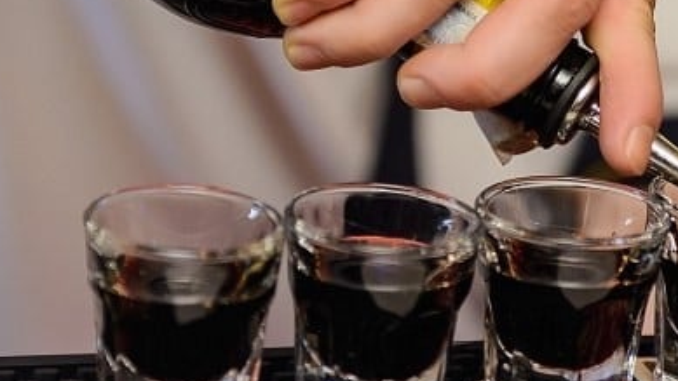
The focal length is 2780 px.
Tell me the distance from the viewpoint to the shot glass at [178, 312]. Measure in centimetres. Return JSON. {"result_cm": 64.6}
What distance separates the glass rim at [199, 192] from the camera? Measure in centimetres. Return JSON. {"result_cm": 68.7}
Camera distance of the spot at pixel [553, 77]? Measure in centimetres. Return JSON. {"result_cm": 66.6}
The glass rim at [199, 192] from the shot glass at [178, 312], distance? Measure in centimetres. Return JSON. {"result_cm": 4.8}
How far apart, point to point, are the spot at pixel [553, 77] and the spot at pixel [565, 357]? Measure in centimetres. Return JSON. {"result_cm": 6.9}
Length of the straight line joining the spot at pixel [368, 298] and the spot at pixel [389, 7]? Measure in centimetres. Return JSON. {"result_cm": 6.9}
